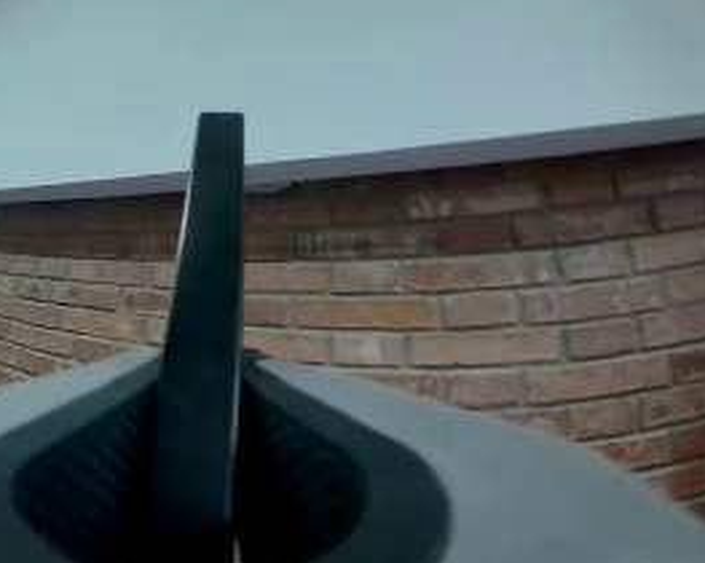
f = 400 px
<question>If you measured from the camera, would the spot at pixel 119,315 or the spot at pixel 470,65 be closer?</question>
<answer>Pretty sure it's the spot at pixel 470,65.</answer>
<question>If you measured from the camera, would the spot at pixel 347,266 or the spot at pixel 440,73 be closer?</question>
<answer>Pretty sure it's the spot at pixel 440,73.</answer>
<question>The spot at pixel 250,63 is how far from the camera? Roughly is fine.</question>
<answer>I'd say 65 centimeters.</answer>
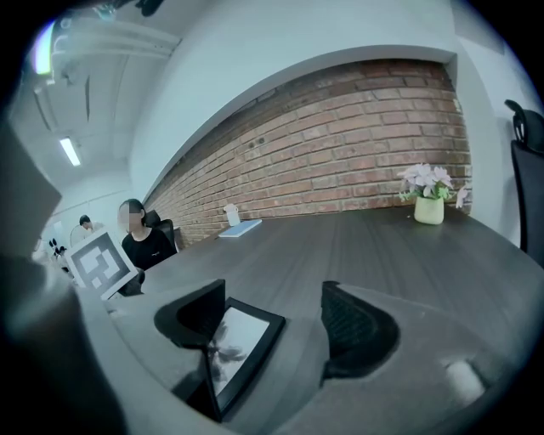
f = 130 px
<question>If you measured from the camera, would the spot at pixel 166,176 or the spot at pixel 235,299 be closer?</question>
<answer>Pretty sure it's the spot at pixel 235,299.</answer>
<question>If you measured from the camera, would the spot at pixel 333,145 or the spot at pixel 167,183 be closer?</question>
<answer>Pretty sure it's the spot at pixel 333,145.</answer>
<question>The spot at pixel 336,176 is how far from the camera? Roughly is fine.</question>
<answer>I'd say 54 centimeters.</answer>
